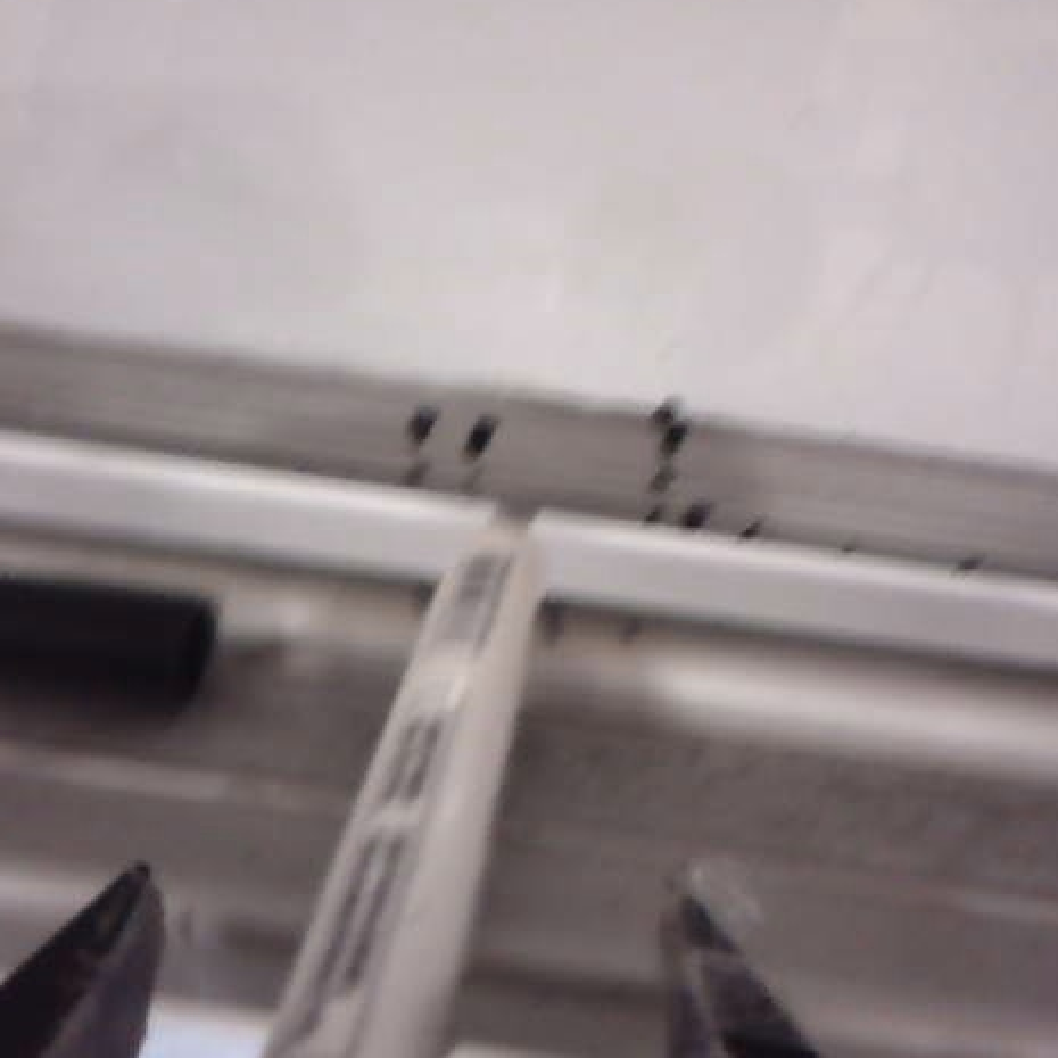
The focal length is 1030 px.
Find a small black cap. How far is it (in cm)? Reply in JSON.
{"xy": [85, 631], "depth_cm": 14.4}
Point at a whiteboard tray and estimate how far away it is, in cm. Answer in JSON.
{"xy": [947, 720], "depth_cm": 15.7}
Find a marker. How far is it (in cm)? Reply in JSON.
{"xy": [426, 811], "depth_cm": 10.7}
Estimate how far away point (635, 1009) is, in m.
0.116
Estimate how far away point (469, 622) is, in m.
0.141
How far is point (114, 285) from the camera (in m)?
0.151
